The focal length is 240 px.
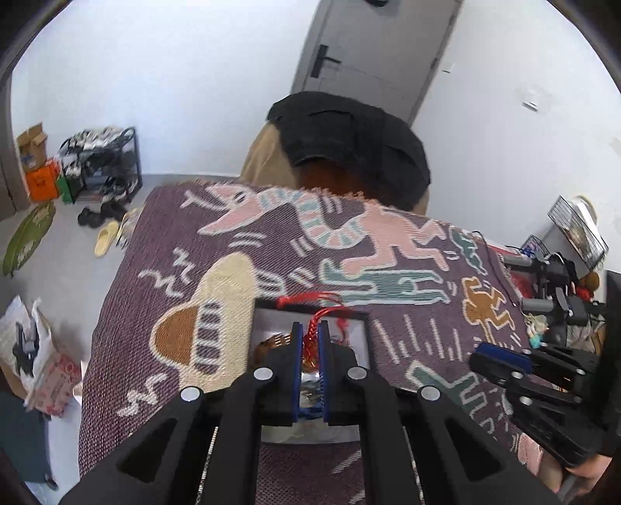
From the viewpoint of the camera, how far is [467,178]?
1.008 m

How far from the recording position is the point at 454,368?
0.847 ft

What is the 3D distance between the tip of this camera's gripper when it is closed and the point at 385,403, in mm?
74

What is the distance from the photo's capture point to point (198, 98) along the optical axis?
109.0 cm

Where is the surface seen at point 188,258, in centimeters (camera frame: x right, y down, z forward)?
(-15.0, -0.9, 26.5)

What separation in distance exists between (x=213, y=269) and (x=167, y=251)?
6.9 centimetres

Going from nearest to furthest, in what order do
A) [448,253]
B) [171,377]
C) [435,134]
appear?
[171,377], [448,253], [435,134]

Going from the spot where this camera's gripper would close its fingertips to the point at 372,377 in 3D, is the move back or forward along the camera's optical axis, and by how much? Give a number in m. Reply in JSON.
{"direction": "back", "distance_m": 0.057}

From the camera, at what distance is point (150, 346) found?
0.184m

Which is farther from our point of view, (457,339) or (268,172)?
(268,172)

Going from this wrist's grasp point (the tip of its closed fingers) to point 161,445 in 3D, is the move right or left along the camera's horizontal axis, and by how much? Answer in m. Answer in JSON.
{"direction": "left", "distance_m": 0.042}

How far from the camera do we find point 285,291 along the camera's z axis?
27.5 cm

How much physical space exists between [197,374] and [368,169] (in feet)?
1.875

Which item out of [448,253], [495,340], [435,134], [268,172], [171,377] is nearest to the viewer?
[171,377]

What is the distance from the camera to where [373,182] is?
57.3cm

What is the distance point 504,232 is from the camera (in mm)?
804

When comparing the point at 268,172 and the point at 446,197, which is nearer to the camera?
the point at 268,172

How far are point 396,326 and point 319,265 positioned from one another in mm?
129

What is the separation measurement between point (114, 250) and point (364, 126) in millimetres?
1374

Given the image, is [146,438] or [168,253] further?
[168,253]

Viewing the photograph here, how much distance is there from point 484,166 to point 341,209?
103.1 cm

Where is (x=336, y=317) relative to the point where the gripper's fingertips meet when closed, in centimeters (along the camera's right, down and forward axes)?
(2.3, 1.1, 8.0)

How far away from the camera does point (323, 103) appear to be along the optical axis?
484 millimetres

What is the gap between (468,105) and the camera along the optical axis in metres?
0.892

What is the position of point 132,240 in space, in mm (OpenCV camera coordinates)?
(-233, -34, 248)

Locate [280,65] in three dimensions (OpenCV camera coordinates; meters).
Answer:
(-0.177, -1.187, 1.033)

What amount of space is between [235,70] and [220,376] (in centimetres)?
154.1
